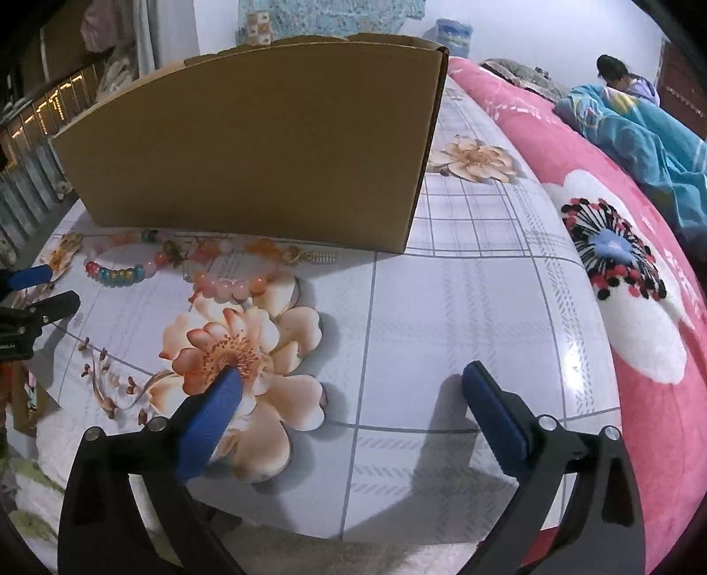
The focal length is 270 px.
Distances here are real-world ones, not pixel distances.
Prompt: Distance between the spot at pixel (410, 323) and the spot at pixel (229, 90) please
Response: 13.8 cm

Prompt: Depth to the spot at pixel (389, 396), please.
Response: 11.3 cm

Prompt: Quick one: depth of the spot at pixel (210, 164)?
Response: 11.8 cm

